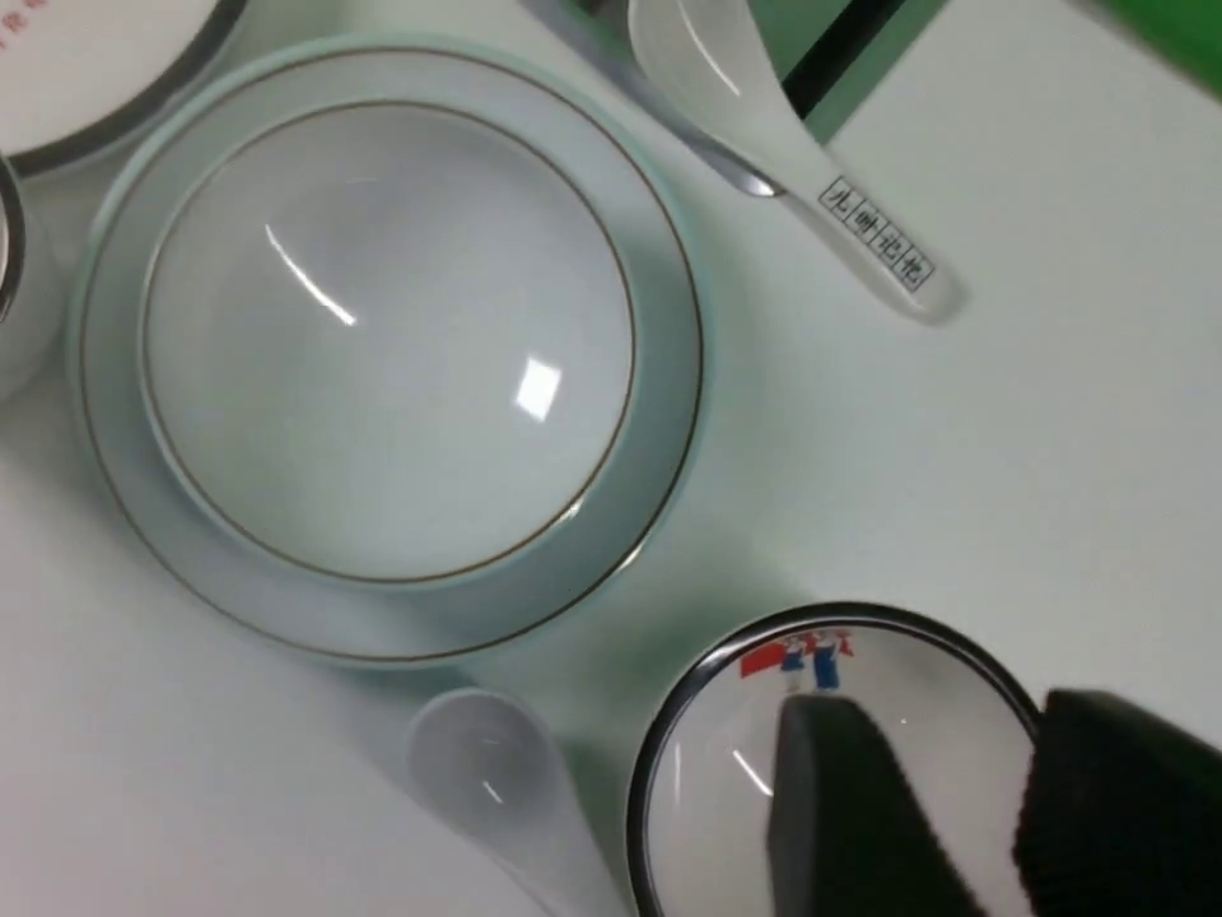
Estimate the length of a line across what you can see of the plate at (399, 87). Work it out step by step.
Real size ≈ 17.6 cm
Edges: (70, 350), (700, 350)
Apparent size = 700 − 70 = 630 px
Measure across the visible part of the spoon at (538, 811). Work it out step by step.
Real size ≈ 7.1 cm
Edges: (422, 710), (608, 872)
Apparent size = √((608 − 422)² + (872 − 710)²) = 247 px
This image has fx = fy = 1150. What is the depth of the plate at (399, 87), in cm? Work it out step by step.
Depth = focal length × real size / apparent size = 1150 × 17.6 / 630 = 32.1 cm
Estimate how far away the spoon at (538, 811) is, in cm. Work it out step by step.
Depth = focal length × real size / apparent size = 1150 × 7.1 / 247 = 33.1 cm
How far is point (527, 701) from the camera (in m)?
0.336
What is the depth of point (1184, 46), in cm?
36.1
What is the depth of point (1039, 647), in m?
0.346
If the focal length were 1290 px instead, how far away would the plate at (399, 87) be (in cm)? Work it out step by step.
Depth = focal length × real size / apparent size = 1290 × 17.6 / 630 = 36.0 cm
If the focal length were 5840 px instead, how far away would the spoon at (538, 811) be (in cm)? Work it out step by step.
Depth = focal length × real size / apparent size = 5840 × 7.1 / 247 = 167.9 cm
